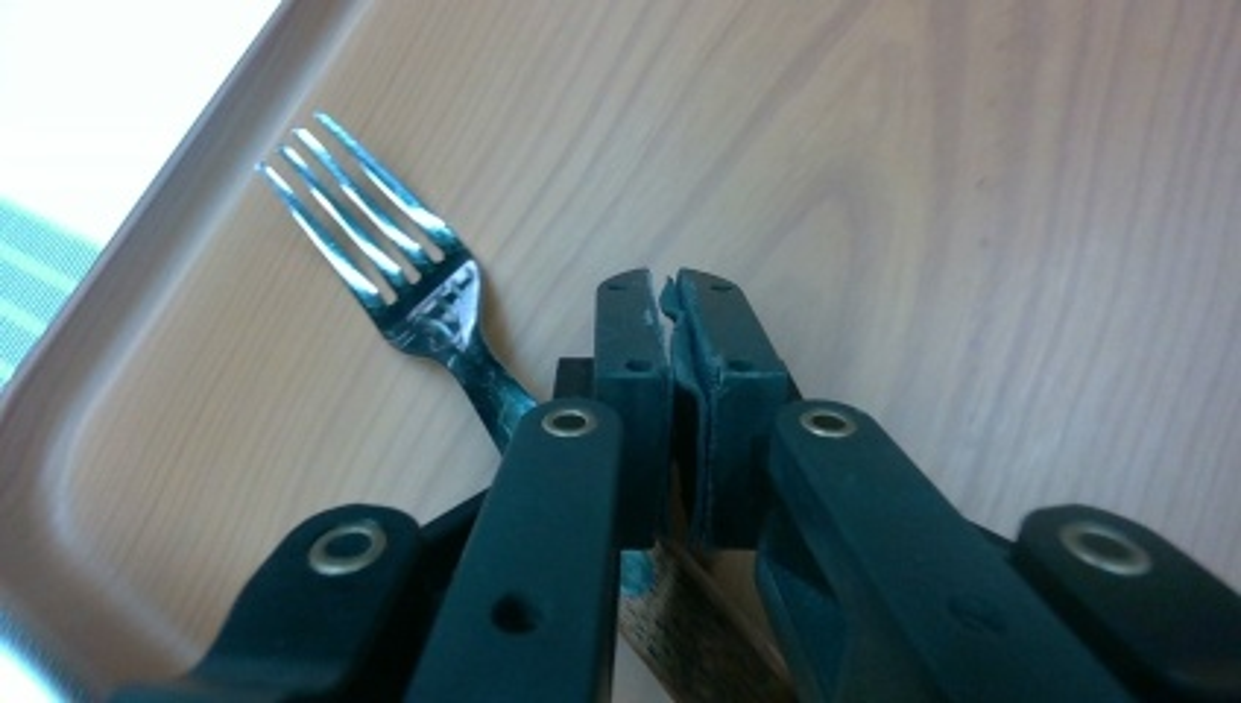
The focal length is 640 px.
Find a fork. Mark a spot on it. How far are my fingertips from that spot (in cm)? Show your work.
Where the fingertips would meet: pixel (678, 388), depth ≈ 11.2 cm
Fork: pixel (425, 306), depth ≈ 12.9 cm
Forward = object depth − fingertip depth = 12.9 − 11.2 = 1.7 cm
Right of the fingertips ≈ -5.0 cm
Down from the fingertips ≈ -1.6 cm
Straight-line distance = √(forward² + right² + down²) = √(1.7² + (-5.0)² + (-1.6)²) = 5.5 cm
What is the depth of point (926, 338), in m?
0.104
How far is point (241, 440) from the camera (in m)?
0.129
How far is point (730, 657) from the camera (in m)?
0.084
